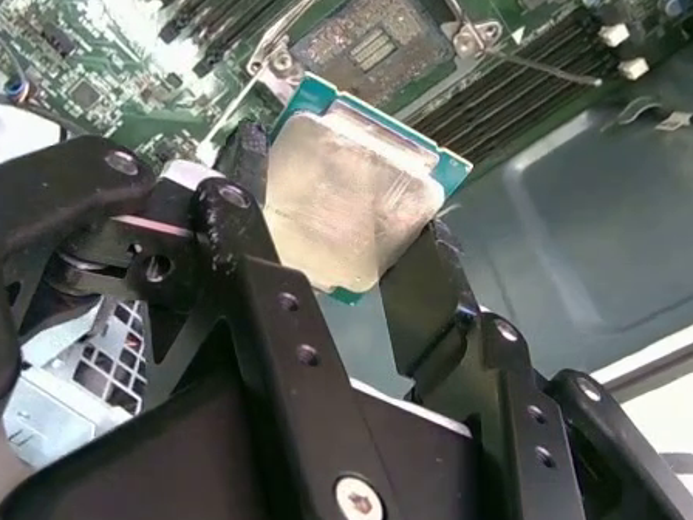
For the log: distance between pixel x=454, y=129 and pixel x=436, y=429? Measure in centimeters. About 23.7 centimetres.
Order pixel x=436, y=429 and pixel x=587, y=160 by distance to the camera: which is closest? Pixel x=436, y=429 is closer to the camera.
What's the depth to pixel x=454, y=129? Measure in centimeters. 30.8 centimetres, roughly.
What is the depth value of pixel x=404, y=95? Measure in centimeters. Around 29.6 centimetres.
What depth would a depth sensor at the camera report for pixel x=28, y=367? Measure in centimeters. Roughly 29.0 centimetres from the viewpoint.
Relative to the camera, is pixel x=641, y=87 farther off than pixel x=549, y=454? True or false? true
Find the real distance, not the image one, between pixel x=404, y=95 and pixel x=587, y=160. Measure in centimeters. The distance is about 9.0 centimetres.
